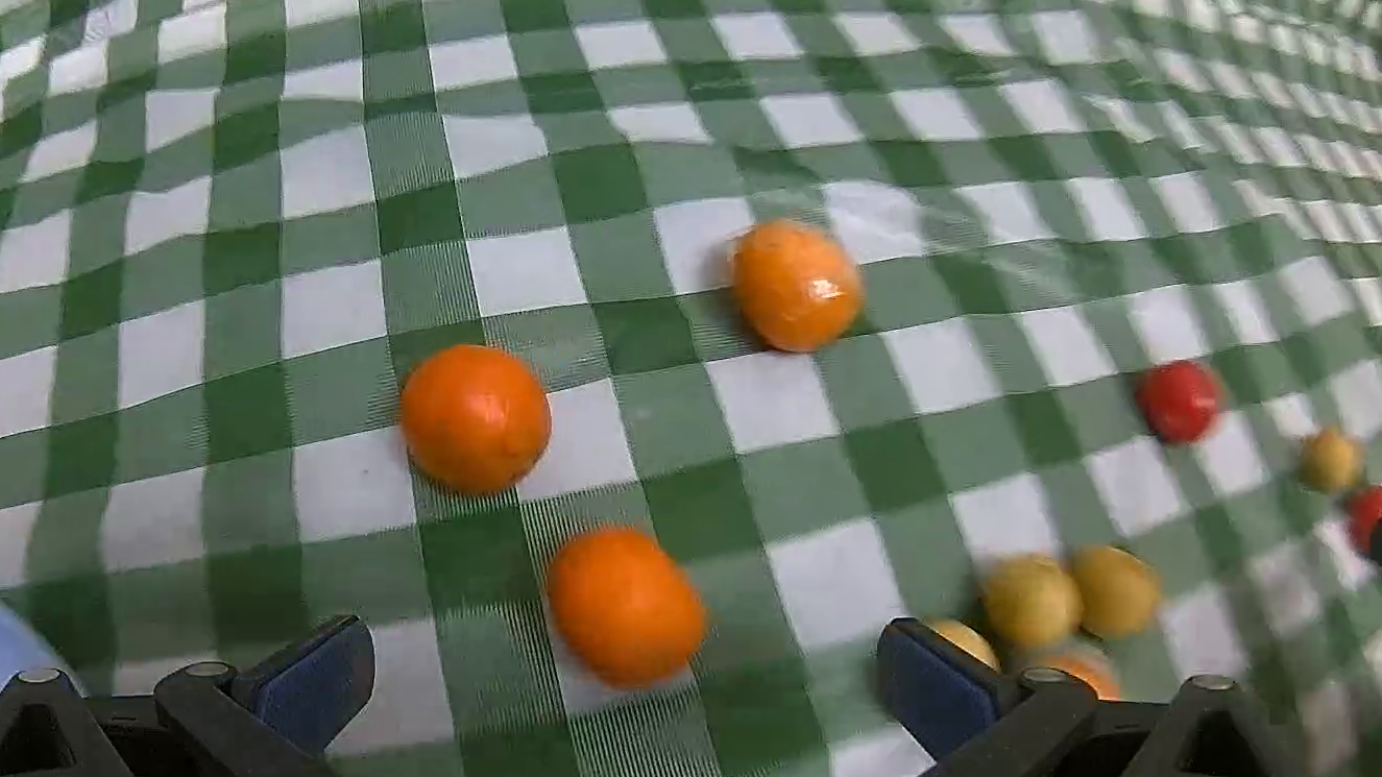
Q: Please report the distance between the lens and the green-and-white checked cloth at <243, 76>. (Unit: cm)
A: 26.0 centimetres
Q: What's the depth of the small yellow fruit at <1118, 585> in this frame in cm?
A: 18.3 centimetres
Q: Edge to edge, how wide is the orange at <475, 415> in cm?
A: 3.7 centimetres
